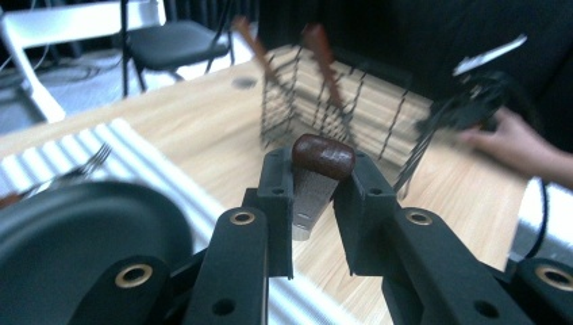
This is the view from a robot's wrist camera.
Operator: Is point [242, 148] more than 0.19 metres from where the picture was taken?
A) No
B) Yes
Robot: B
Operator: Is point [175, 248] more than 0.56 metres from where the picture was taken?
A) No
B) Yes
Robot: A
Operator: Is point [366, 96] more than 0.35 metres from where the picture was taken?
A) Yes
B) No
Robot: A
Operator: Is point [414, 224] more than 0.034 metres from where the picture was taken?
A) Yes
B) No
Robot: A
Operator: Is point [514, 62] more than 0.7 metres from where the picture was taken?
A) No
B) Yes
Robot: B
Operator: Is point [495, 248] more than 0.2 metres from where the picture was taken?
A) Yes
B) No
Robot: A
